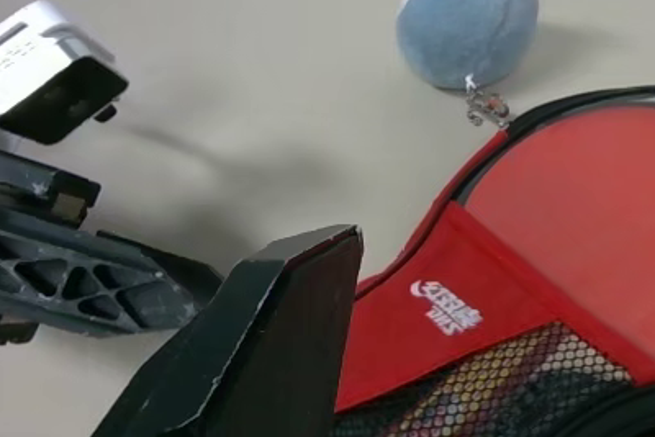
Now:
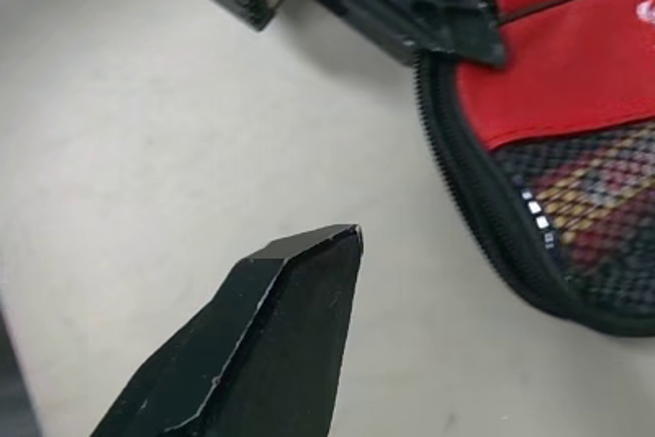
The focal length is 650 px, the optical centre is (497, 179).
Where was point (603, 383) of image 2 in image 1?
out of view
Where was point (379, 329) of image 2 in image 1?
out of view
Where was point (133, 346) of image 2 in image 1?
out of view
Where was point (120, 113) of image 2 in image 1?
out of view
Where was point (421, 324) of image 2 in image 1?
out of view
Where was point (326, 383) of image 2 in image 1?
on the gripper
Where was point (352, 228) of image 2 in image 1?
on the gripper
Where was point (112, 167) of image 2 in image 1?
out of view
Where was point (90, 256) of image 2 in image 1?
out of view
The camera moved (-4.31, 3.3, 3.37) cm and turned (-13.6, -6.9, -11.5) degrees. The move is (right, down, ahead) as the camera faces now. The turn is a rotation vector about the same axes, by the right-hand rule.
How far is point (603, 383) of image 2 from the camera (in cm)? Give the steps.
Same point in image 1: out of view, so can't triangulate
Depth by eye ≈ 16.2 cm
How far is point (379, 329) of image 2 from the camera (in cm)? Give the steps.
Same point in image 1: out of view, so can't triangulate
Depth by eye ≈ 16.8 cm
